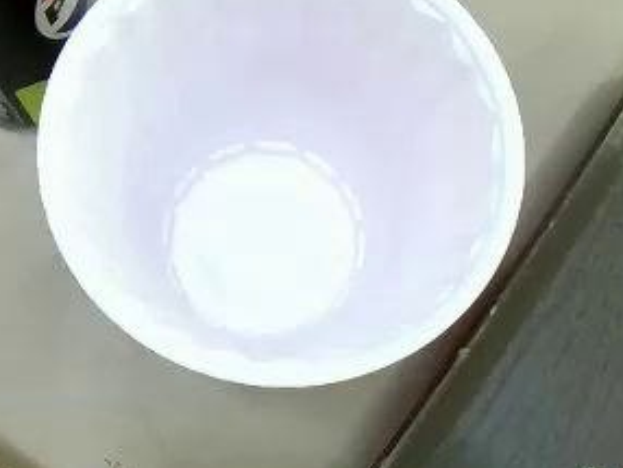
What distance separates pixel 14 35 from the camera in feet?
0.635

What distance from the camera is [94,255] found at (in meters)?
0.149

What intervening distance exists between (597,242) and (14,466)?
8.26 inches

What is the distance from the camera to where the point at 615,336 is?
25.7cm

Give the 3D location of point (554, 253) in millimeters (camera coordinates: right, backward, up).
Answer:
(82, -258, -6)

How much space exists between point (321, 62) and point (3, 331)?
13.4 centimetres

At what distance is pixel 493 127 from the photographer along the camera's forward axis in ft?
0.524

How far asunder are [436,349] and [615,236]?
77mm

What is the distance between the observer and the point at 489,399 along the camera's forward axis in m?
0.249

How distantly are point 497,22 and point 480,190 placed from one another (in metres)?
0.137

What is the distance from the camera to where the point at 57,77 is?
153mm

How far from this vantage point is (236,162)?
25.0cm

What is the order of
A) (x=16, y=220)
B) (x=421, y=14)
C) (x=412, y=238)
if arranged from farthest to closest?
(x=16, y=220), (x=412, y=238), (x=421, y=14)

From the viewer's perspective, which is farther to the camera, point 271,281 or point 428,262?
point 271,281

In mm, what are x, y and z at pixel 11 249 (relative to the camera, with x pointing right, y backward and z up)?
(-98, -247, -4)

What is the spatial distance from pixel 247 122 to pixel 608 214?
0.131 meters

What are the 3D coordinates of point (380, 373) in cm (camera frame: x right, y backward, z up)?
(2.2, -25.0, -4.5)

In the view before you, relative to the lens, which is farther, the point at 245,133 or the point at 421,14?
the point at 245,133

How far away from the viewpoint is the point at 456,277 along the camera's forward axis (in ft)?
0.513

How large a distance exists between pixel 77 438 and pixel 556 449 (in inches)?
6.15

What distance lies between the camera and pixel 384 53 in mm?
182

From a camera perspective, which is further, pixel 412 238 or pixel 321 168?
pixel 321 168

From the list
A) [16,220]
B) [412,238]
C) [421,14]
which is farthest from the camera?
[16,220]
